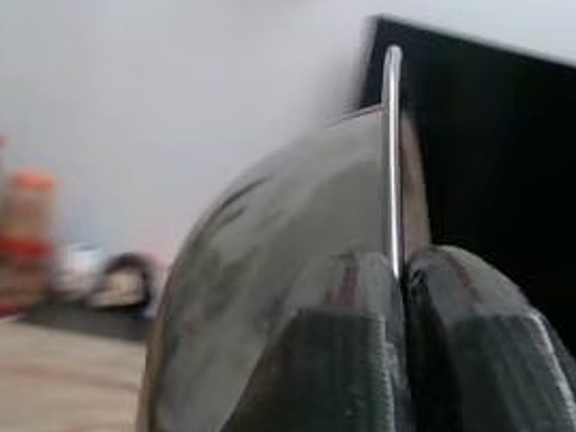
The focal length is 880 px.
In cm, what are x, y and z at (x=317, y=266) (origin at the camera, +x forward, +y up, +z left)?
(9.1, -0.5, -0.3)

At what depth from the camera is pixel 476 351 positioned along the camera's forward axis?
2.81 inches

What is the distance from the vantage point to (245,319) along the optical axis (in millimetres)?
137

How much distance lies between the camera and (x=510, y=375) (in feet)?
0.22

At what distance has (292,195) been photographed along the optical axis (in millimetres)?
148

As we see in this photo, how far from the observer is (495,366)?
0.07 m

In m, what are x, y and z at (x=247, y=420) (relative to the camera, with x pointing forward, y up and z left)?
(0.068, -0.016, 0.003)

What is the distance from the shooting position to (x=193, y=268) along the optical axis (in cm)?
15.9

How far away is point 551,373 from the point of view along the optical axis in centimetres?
6.9

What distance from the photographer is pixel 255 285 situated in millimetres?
140

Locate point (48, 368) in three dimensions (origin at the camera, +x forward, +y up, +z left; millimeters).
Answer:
(851, -148, 230)

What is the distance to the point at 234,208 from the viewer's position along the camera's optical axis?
0.16 meters
